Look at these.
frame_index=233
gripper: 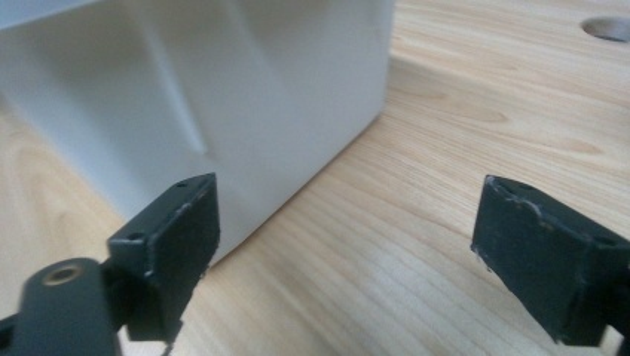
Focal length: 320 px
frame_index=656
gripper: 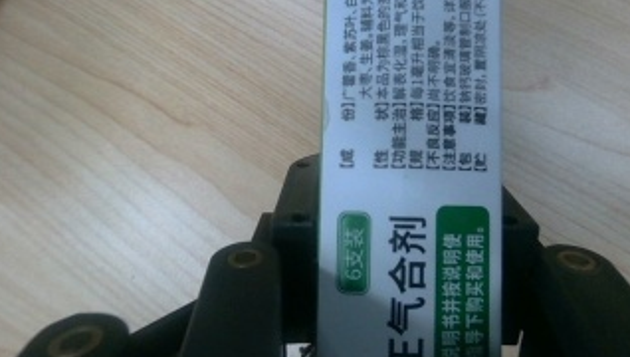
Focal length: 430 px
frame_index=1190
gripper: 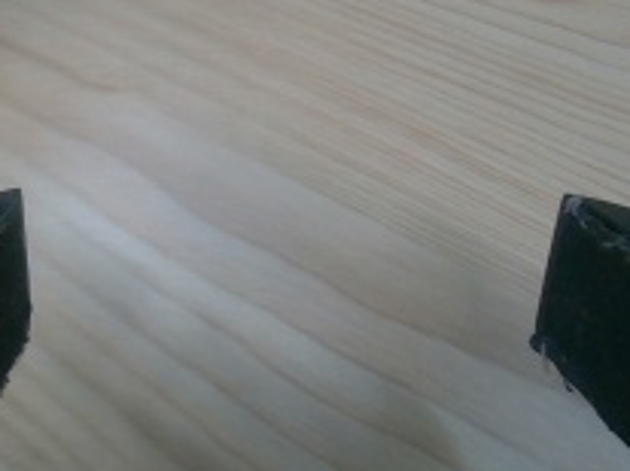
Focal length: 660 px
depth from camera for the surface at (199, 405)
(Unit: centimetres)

Around 12.4 cm.

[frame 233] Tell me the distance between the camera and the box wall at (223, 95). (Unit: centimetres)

Approximately 10.2 cm.

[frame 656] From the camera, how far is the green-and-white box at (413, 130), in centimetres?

Around 7.1 cm.

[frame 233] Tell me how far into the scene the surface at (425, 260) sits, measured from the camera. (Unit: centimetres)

It's 14.5 cm away.

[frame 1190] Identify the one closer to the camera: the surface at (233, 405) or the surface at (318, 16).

That would be the surface at (233, 405).

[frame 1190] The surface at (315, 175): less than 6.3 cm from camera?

No.

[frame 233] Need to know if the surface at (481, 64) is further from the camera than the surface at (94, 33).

Yes.

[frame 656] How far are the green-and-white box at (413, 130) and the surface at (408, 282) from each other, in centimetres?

It comes to 2.5 cm.

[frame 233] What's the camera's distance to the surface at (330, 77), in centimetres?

Looks like 14.5 cm.

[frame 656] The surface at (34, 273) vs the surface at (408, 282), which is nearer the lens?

The surface at (408, 282) is closest.

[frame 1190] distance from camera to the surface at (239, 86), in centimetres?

Estimated at 16.4 cm.

